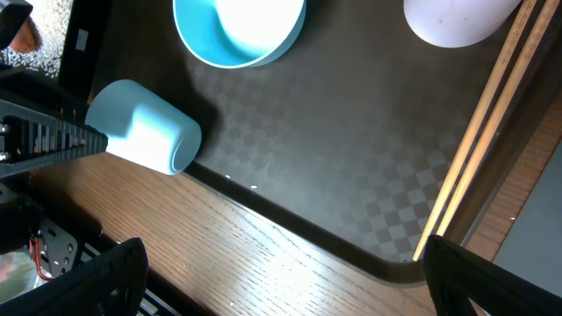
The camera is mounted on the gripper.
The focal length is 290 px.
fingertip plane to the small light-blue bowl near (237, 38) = 22.9 centimeters
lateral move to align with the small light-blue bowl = 4.2 centimeters to the left
